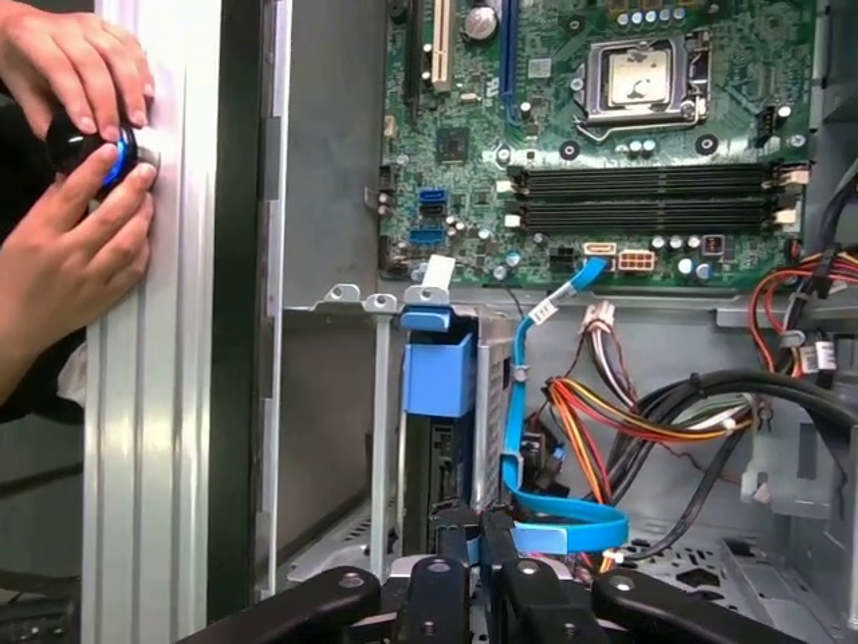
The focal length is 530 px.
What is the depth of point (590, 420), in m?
0.31
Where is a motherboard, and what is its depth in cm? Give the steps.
Position in the image: (633, 133)
Edge pixels: (382, 146), (809, 146)
Size in pixels = 809 − 382 = 427 px
Real size ≈ 24.7 cm
Depth = focal length × real size ÷ size in pixels = 530 × 24.7 ÷ 427 = 30.7 cm
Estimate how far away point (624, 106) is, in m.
0.31
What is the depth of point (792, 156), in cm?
28.4
